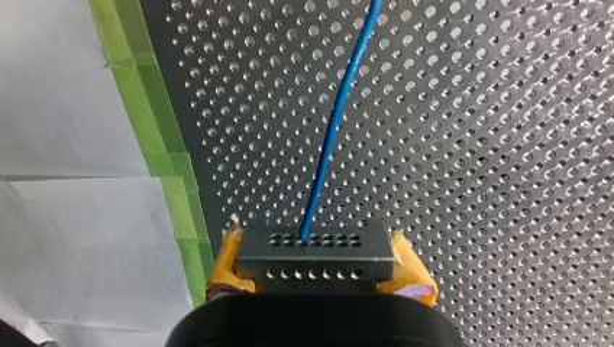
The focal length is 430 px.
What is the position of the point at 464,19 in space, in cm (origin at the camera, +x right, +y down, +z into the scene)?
(12.9, -13.9, 36.5)

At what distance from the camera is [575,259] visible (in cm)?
45.1

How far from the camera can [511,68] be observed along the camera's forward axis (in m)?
0.377

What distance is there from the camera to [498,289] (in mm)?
481

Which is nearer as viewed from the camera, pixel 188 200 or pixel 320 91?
pixel 320 91

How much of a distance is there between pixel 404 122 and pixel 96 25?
0.305m

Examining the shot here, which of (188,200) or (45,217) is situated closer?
(188,200)

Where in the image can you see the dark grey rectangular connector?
(314, 245)

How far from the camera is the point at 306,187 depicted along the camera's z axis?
0.458 metres

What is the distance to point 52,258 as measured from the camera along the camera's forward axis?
57.7 cm

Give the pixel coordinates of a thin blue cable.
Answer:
(333,132)

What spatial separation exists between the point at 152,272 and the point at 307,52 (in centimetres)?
34.1

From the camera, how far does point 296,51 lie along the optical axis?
39.6 centimetres

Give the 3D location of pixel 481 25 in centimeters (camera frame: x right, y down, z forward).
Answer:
(14.4, -13.4, 36.5)

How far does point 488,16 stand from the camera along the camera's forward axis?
0.361 meters

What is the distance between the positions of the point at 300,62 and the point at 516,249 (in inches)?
11.48

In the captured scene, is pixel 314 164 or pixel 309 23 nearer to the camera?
pixel 309 23

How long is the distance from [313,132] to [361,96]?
0.059 meters

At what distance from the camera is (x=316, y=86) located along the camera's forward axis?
0.408m
